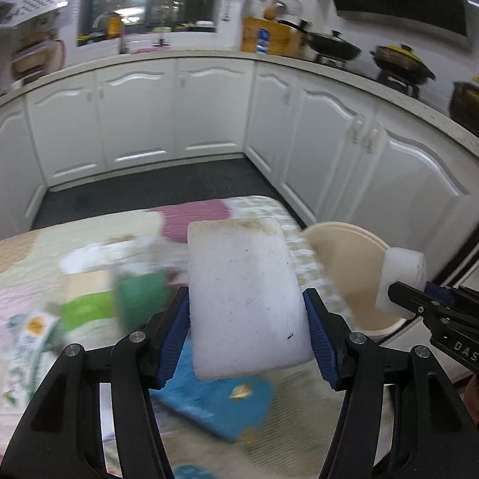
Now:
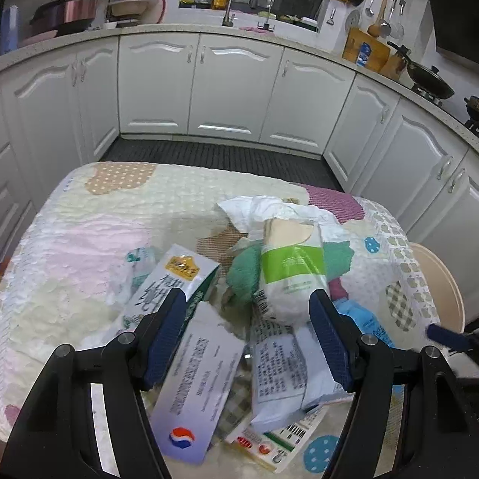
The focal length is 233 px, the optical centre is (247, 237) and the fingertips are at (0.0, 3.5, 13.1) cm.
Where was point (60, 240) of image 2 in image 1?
out of view
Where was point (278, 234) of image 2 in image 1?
[73, 287]
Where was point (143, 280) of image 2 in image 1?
[19, 340]
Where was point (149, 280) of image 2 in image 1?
[19, 339]
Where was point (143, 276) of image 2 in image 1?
[19, 337]
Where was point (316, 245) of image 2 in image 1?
[101, 291]
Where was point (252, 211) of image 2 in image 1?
[81, 263]
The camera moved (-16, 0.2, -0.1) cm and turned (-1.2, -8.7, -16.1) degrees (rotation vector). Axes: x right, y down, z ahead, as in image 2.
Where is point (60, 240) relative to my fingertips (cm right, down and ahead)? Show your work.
Same point in image 1: out of view, so can't triangulate
Depth by eye ≈ 21.7 cm
Right of the camera ≈ -22.9 cm
Down from the camera ≈ 0.3 cm
Offset = (right, down, depth) - fingertips = (-22.9, 0.3, 21.7) - (0.0, 3.5, 13.1) = (-22.9, -3.2, 8.6) cm
Is that point where the fingertips would close? no
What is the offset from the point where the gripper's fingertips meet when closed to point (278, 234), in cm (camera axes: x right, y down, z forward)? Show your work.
Same point in image 1: (73, 287)
Lens distortion: too large to triangulate
Depth by eye ≈ 18.1 cm
Right of the camera = (x - centre x) * depth / focal length = (278 - 247) * 18.1 / 233 = 2.4 cm
Down from the camera = (y - centre y) * depth / focal length = (234 - 237) * 18.1 / 233 = -0.2 cm
Offset = (right, down, depth) - fingertips = (2.4, -0.2, 18.1) - (0.0, 3.5, 13.1) = (2.4, -3.7, 5.0) cm
Is that point where the fingertips would close? no
